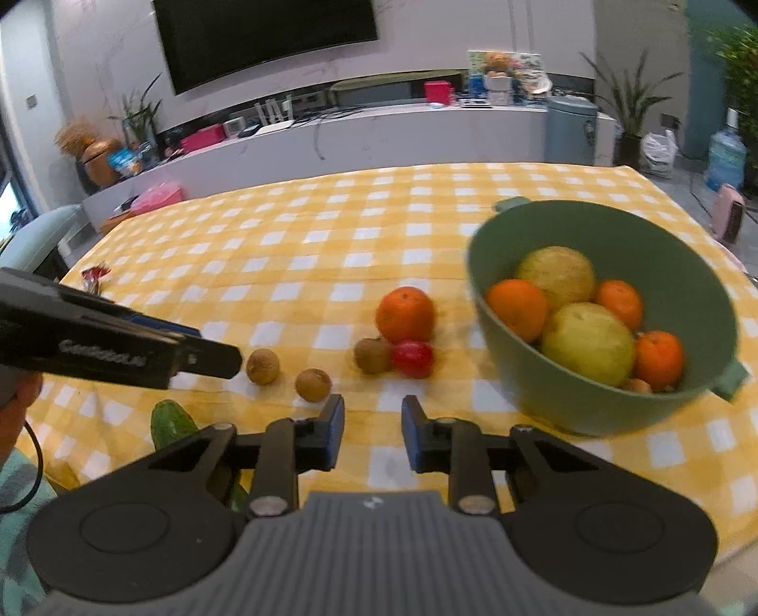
The distance between the lens and the brown fruit at pixel (311, 384) is 23.5 cm.
The estimated width of the red fruit at pixel (411, 356) is 2.9 cm.
A straight line from the green bowl at pixel (530, 379) to the green fruit at pixel (585, 339) would be 5.1 cm long.
A straight line from the red fruit at pixel (411, 356) to the brown fruit at pixel (311, 384) would be 7.0 cm long.
